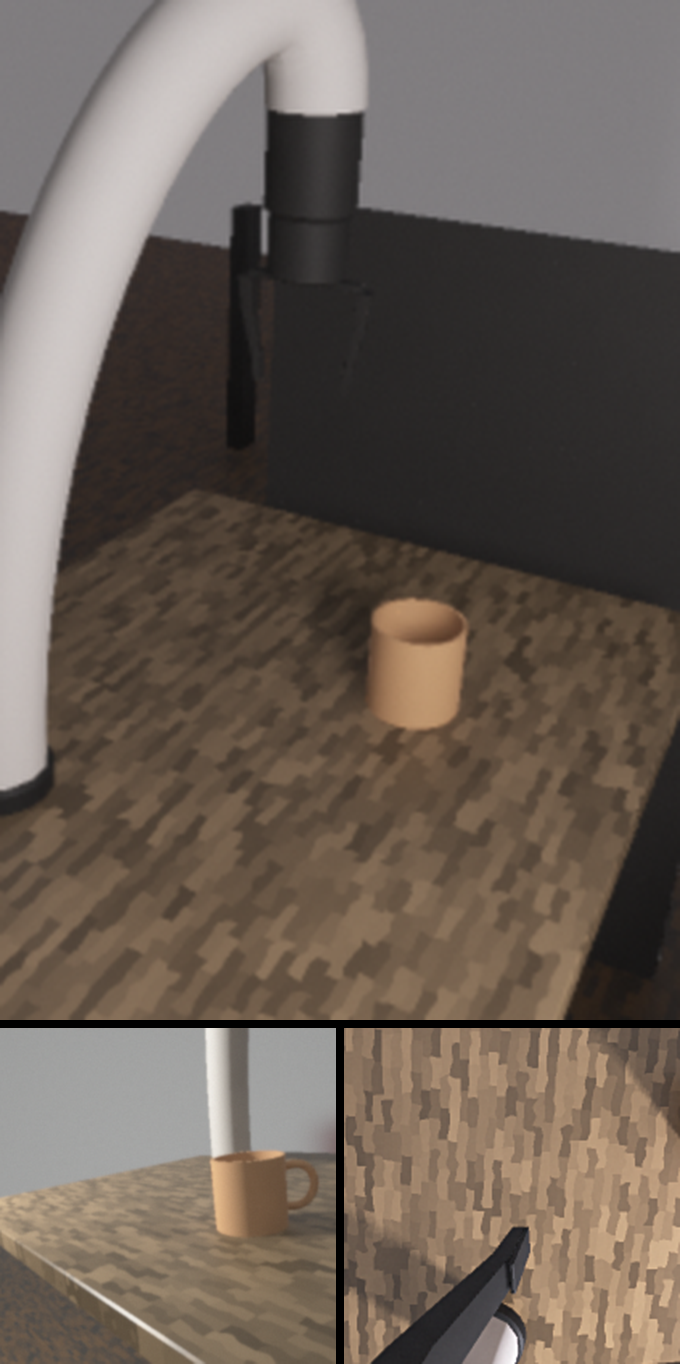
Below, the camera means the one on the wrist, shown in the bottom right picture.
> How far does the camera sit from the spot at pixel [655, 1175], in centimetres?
40
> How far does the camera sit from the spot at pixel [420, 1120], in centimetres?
44
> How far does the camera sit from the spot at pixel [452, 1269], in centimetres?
49
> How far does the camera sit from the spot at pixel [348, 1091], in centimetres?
45
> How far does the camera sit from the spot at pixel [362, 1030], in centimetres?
42
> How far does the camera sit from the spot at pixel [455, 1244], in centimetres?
47
